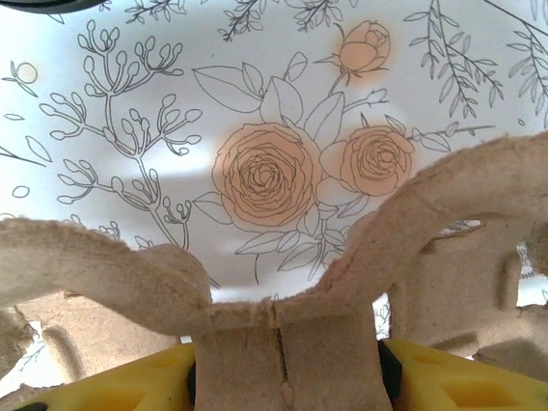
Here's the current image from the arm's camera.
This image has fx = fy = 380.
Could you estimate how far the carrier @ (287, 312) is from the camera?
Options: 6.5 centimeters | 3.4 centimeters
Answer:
6.5 centimeters
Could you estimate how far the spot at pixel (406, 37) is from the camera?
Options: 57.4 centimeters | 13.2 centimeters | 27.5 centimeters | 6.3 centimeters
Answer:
13.2 centimeters
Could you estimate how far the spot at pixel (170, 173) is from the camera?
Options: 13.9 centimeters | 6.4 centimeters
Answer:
13.9 centimeters
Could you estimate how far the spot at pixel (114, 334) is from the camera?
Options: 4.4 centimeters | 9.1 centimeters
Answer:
9.1 centimeters
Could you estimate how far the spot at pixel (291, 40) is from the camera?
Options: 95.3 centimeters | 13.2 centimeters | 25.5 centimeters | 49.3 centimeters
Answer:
13.2 centimeters
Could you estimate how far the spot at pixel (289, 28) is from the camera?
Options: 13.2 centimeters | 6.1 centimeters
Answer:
13.2 centimeters
